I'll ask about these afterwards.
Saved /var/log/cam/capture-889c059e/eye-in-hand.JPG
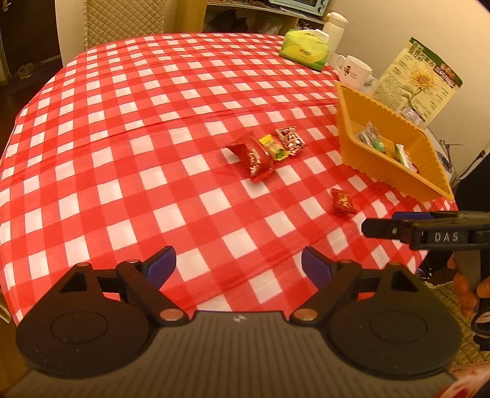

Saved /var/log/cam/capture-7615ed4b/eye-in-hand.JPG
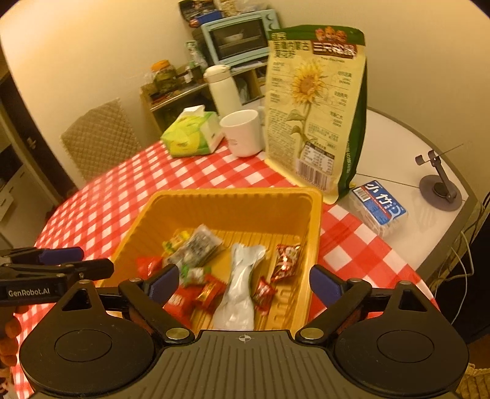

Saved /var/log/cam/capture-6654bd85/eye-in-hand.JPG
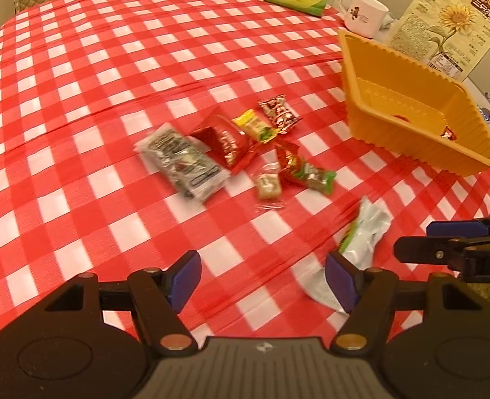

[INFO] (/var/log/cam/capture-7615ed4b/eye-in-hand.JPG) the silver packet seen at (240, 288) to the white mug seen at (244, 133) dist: 32 centimetres.
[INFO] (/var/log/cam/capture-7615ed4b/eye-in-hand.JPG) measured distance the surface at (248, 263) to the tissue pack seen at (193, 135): 37 centimetres.
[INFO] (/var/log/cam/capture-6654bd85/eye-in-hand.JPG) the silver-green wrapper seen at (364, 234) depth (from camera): 26 centimetres.
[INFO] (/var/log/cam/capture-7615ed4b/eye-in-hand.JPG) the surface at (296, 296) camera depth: 21 centimetres.
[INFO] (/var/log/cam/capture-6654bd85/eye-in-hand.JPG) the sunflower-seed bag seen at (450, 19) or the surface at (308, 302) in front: The surface at (308, 302).
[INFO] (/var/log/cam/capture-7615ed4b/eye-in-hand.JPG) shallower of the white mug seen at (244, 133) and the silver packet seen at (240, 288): The silver packet.
